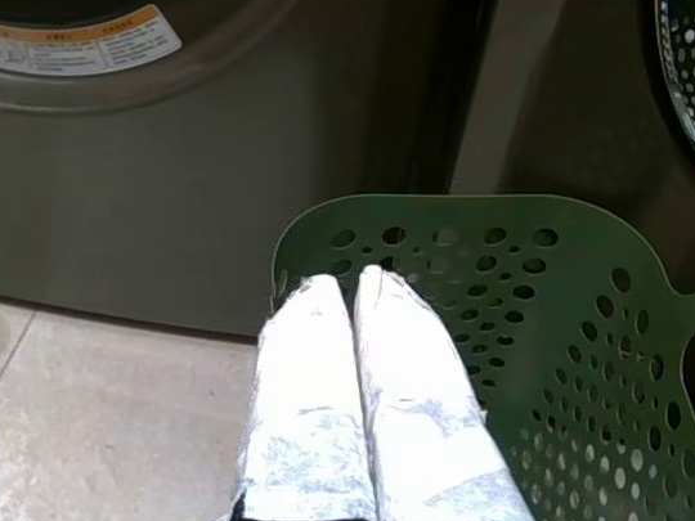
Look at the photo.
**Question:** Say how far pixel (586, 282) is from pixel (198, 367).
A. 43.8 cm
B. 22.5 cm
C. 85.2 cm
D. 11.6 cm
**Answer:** A.

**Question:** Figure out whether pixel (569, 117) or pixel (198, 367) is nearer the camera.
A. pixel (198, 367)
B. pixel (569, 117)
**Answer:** B.

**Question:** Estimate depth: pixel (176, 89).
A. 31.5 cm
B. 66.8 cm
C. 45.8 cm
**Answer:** B.

